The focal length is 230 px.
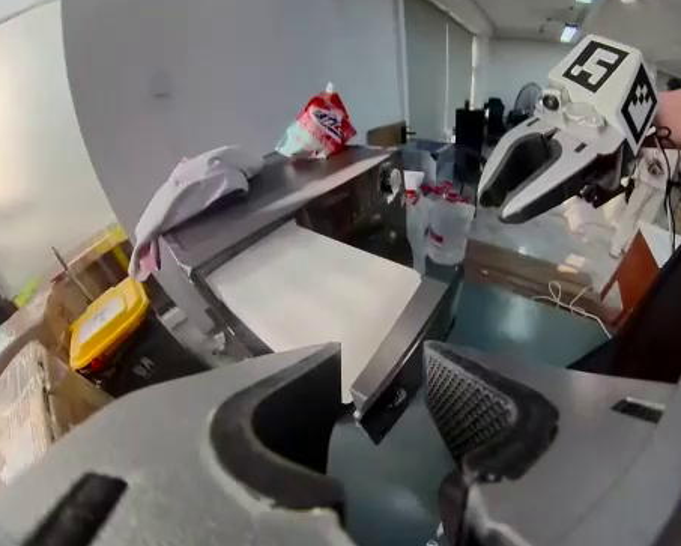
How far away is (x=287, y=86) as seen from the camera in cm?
103.2

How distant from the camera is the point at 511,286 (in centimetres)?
116.8

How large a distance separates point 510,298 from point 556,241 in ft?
3.679

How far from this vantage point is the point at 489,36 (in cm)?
252.1

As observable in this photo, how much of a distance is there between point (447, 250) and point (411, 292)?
1.293 meters

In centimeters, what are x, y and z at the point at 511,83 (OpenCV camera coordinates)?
(350.5, -390.5, 285.5)

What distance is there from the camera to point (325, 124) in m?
0.576

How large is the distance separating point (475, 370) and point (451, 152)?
2219 mm

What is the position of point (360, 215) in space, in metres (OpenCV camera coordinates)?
(0.042, -0.127, 0.494)

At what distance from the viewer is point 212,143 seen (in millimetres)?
930

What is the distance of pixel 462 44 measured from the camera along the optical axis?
2.419 metres

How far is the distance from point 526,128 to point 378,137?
1875 millimetres

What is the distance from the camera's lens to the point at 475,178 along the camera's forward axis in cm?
208.8

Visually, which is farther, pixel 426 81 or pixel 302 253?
pixel 426 81

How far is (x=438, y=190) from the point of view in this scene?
4.481 feet

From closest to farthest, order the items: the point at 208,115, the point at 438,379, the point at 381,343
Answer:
the point at 438,379, the point at 381,343, the point at 208,115

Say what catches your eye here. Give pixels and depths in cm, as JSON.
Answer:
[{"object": "cloth", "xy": [199, 175], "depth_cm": 39.7}]

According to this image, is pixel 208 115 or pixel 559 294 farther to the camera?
pixel 559 294
